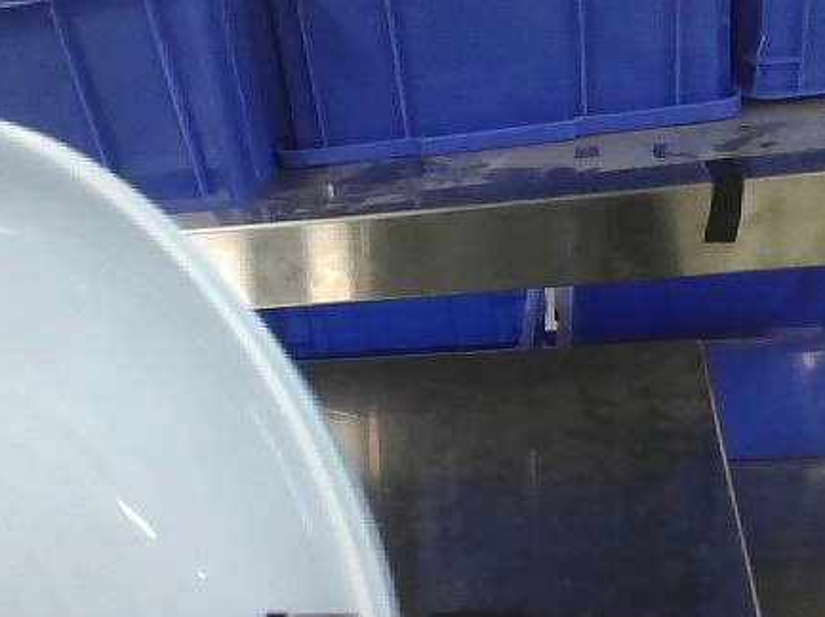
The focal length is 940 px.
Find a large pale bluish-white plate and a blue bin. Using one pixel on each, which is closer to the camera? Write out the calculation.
Large pale bluish-white plate: at (61, 475), depth ≈ 15.2 cm
Blue bin: at (387, 75), depth ≈ 72.3 cm
Comparison: 15.2 < 72.3
Closer to the camera: large pale bluish-white plate
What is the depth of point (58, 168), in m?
0.13
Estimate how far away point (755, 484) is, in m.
1.11
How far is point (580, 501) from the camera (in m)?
0.49
